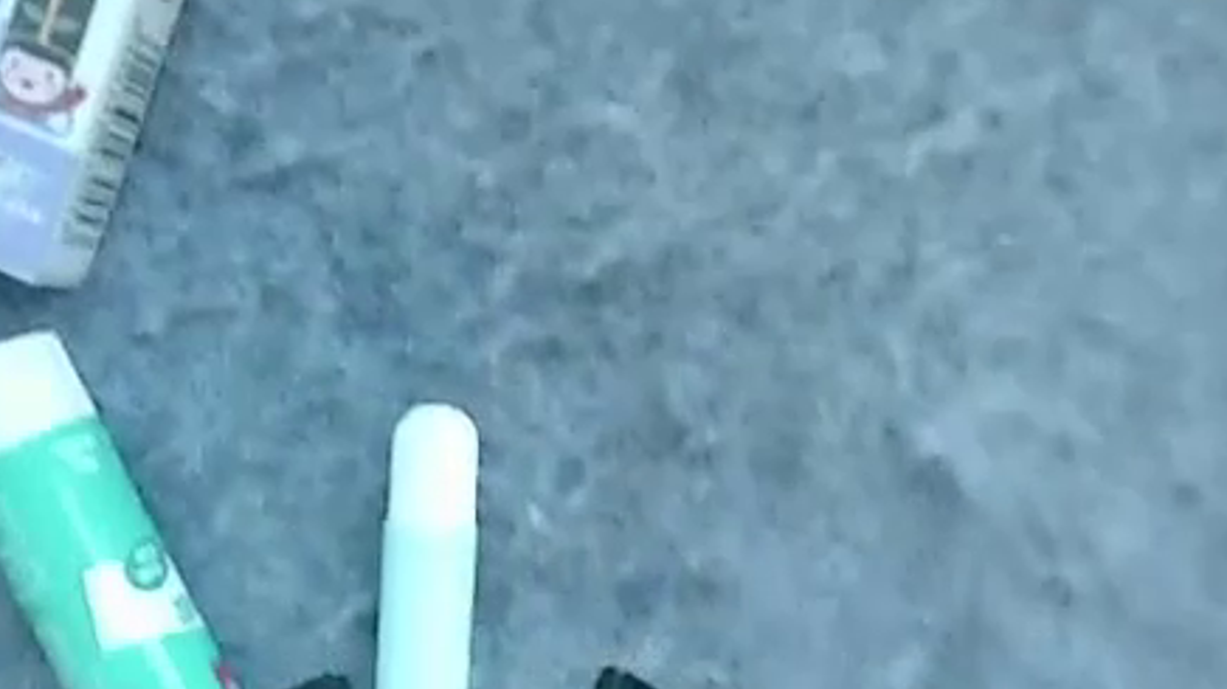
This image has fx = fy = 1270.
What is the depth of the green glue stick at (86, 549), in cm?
16.2
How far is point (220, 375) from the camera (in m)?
0.174
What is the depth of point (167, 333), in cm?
17.5
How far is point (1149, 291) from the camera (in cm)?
15.8
